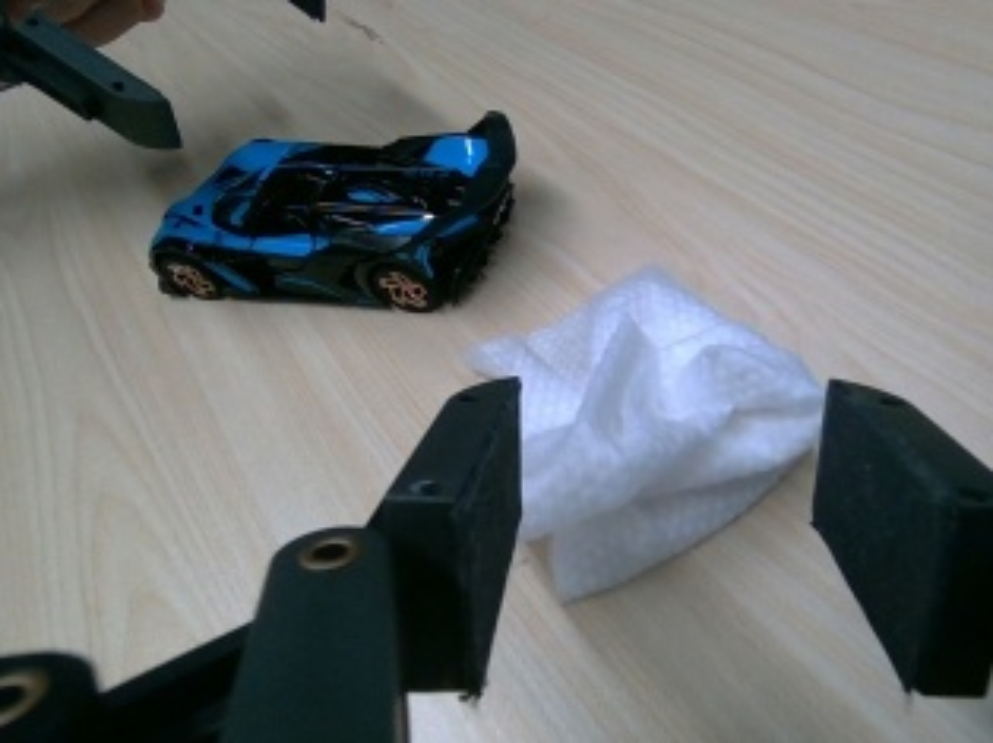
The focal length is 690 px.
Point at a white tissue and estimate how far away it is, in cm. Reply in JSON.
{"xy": [672, 409], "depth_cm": 15.5}
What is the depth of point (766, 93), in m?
0.278
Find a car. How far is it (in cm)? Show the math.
Position in the image: (358, 226)
Endpoints: (154, 248), (512, 205)
Size in the image = sqrt((512 - 154)^2 + (248 - 205)^2) = 361 px
Actual size: about 12.7 cm
Depth = focal length * actual size / size in the image = 690 * 12.7 / 361 = 24.3 cm
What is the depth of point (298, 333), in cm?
23.6
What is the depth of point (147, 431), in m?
0.220
